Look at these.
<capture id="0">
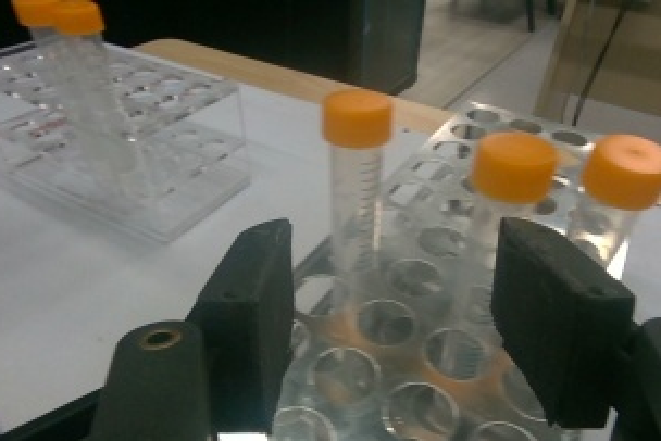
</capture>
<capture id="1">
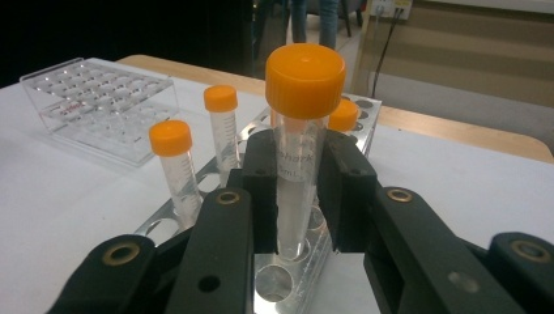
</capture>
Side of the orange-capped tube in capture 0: right.
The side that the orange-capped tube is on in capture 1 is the left.
